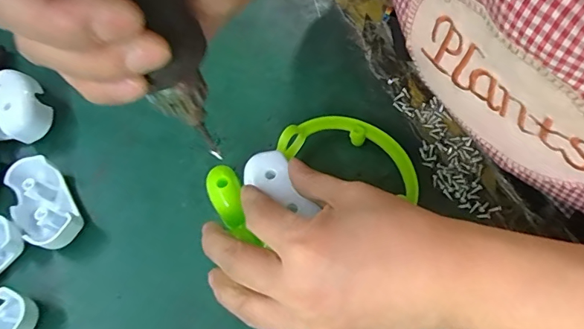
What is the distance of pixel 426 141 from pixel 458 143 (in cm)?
2.2

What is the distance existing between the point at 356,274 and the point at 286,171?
0.09 m

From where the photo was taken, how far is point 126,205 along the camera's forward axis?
32.8cm

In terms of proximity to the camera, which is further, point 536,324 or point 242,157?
point 242,157

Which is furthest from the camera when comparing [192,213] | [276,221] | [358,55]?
[358,55]

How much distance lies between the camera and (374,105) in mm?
335

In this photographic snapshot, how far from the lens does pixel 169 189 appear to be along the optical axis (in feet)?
1.08

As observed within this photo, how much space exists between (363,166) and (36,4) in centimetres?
22.3

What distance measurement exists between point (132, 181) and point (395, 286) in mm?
216

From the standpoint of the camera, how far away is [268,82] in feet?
1.17

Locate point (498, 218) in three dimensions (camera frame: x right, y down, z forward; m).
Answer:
(0.135, 0.035, 0.280)

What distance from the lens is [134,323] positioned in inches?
11.56

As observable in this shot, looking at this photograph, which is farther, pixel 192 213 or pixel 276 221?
pixel 192 213

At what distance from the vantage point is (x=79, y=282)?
30.7 centimetres

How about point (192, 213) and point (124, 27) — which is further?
point (192, 213)

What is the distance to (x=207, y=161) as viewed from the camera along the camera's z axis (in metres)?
0.34

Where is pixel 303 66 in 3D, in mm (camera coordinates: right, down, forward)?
(10, -81, 365)

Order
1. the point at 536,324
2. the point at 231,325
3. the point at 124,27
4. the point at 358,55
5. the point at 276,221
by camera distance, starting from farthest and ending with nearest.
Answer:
1. the point at 358,55
2. the point at 231,325
3. the point at 276,221
4. the point at 536,324
5. the point at 124,27

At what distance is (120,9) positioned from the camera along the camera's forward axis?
0.467ft

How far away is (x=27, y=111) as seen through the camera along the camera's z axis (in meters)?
0.34

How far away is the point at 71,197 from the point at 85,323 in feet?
0.29

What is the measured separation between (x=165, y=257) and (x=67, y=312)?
6.4 centimetres

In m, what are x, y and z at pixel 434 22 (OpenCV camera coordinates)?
(0.074, -0.073, 0.221)
